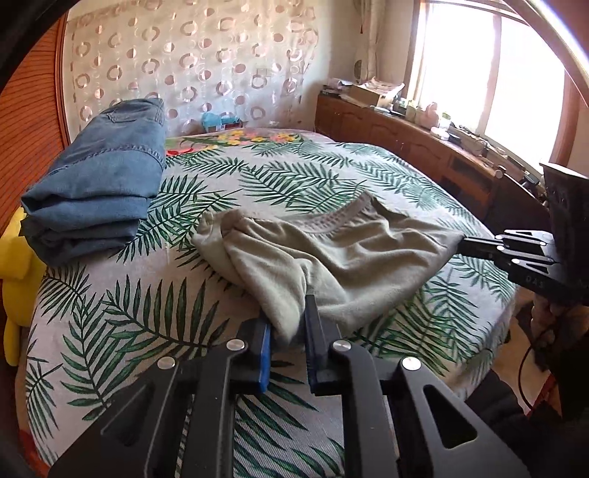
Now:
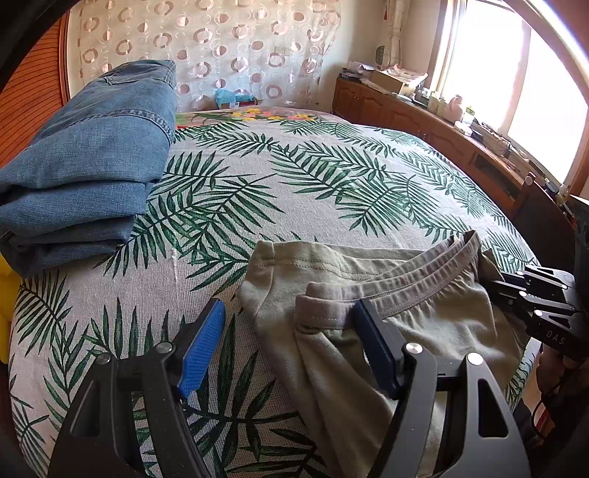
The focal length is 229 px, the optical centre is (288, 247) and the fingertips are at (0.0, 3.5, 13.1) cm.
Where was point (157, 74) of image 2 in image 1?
[149, 114]
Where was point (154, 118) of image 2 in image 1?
[150, 151]
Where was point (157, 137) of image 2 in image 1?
[153, 166]
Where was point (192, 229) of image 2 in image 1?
[179, 229]
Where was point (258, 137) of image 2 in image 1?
[232, 161]
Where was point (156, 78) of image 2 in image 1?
[149, 117]
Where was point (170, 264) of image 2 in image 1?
[164, 252]
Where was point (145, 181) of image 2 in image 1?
[146, 196]
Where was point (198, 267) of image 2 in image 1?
[183, 252]
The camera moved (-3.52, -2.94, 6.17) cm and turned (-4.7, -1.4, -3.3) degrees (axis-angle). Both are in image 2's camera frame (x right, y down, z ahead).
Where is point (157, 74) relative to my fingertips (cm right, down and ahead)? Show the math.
In image 1: (149, 114)
Lens distortion: too large to triangulate
Depth by eye ≈ 16.4 cm
Right of the camera ≈ -14.3 cm
Down from the camera ≈ -18.9 cm
Offset = (right, down, depth) − fingertips = (-14.3, -18.9, 16.4) − (0.0, 3.5, 13.1) = (-14.3, -22.4, 3.3) cm
Between the fingers? no
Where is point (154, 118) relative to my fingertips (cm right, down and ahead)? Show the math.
In image 1: (150, 151)
Lens distortion: too large to triangulate
Depth by eye ≈ 13.9 cm
Right of the camera ≈ -10.8 cm
Down from the camera ≈ -10.4 cm
Offset = (right, down, depth) − fingertips = (-10.8, -10.4, 13.9) − (0.0, 3.5, 13.1) = (-10.8, -13.9, 0.8) cm
Between the fingers? no
